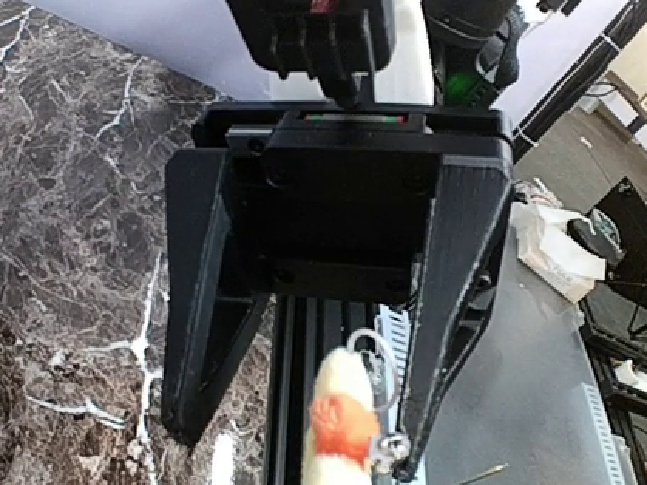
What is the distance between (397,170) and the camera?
14.7 cm

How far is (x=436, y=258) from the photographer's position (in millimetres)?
123

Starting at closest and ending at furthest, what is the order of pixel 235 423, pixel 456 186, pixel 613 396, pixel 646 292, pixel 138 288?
pixel 456 186 → pixel 235 423 → pixel 138 288 → pixel 613 396 → pixel 646 292

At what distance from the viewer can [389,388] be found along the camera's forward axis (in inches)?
19.54

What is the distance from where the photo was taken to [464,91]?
263 millimetres

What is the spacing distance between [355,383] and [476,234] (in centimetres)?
5.3

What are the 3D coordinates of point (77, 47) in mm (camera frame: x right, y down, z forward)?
(-309, -245, 587)

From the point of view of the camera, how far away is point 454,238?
124 millimetres

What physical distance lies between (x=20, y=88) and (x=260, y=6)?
1.634ft

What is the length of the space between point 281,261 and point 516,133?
70.6 centimetres

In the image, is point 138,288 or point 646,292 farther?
point 646,292

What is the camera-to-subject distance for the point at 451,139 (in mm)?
141

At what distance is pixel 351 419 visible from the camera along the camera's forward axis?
0.081 metres

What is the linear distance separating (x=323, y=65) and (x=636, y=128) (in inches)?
28.71

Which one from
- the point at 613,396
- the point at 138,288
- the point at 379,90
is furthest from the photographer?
the point at 613,396

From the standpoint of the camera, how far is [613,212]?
127.27 inches

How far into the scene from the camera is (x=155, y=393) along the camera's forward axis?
0.370 m

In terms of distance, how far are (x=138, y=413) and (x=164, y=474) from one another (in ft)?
0.161

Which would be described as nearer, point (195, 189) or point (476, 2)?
point (195, 189)

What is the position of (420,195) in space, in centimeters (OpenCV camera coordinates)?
(2.8, -1.4, 15.1)

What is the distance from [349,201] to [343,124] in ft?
0.077

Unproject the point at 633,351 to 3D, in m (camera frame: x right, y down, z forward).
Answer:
(0.555, 0.195, 0.825)

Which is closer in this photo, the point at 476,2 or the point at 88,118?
the point at 476,2
